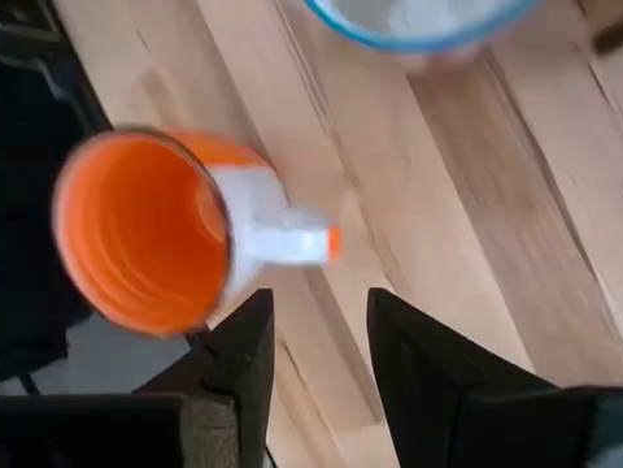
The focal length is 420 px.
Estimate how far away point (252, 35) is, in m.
0.247
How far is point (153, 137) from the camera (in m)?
0.164
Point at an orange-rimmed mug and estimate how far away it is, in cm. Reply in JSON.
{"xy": [174, 216], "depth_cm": 23.6}
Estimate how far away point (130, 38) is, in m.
0.273
